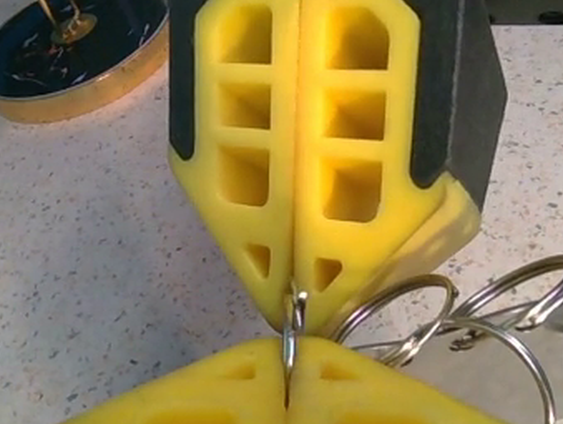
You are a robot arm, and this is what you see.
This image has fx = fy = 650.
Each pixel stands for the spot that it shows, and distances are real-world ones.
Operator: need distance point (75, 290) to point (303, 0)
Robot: 10.2 in.
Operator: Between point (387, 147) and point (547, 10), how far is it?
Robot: 2.6 in.
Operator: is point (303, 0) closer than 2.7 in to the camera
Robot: No.
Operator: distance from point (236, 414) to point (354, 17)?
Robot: 2.3 in.
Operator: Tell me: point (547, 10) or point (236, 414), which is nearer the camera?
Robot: Point (236, 414).
